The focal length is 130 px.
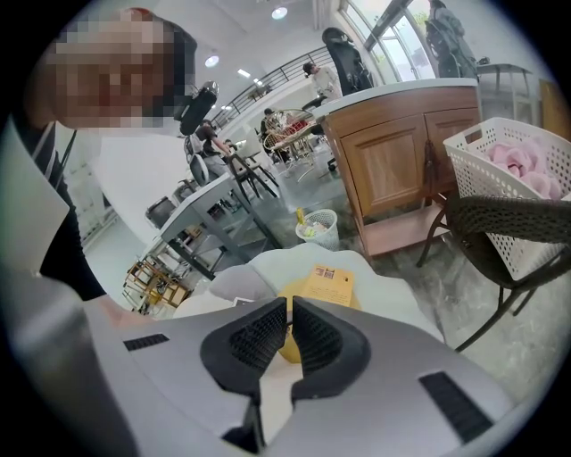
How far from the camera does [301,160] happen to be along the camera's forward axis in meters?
2.806

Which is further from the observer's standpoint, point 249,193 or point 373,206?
point 249,193

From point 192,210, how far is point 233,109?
6.899 metres

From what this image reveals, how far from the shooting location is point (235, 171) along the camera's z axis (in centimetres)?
137.4

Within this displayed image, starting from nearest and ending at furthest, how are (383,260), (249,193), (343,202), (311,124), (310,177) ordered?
(383,260) < (343,202) < (311,124) < (310,177) < (249,193)

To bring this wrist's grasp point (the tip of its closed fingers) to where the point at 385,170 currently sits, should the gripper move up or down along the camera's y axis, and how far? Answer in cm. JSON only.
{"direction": "up", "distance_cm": 23.2}

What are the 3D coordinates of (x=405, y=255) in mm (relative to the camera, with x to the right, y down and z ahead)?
(619, 149, 578)

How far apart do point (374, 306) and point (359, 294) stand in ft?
0.220

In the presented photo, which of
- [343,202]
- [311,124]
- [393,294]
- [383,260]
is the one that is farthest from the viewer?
[311,124]

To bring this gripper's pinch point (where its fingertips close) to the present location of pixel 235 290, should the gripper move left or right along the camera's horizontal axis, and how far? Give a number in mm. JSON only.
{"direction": "left", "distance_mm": 234}

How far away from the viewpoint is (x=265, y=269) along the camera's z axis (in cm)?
68.5

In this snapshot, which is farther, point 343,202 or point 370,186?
point 343,202

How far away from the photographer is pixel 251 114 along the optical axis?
15.650 ft

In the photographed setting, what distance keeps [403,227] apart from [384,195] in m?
0.395

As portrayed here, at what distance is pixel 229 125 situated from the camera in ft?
16.671

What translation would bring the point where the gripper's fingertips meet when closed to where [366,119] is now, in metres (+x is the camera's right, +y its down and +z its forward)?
(0.216, -0.348, 0.169)

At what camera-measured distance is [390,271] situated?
0.574 meters

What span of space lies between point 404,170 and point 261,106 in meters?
6.708

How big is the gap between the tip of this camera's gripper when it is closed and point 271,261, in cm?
61.7

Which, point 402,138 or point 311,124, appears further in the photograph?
point 311,124

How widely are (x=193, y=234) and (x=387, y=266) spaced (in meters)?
2.981

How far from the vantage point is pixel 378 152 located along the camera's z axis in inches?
12.77

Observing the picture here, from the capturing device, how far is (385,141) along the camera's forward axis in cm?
29.9

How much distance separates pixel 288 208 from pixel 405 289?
3.195ft

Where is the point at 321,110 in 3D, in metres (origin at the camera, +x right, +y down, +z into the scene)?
(0.087, -0.318, 0.290)

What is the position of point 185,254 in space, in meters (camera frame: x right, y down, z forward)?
(-0.961, 0.250, 1.050)

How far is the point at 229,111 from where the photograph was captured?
467.5cm
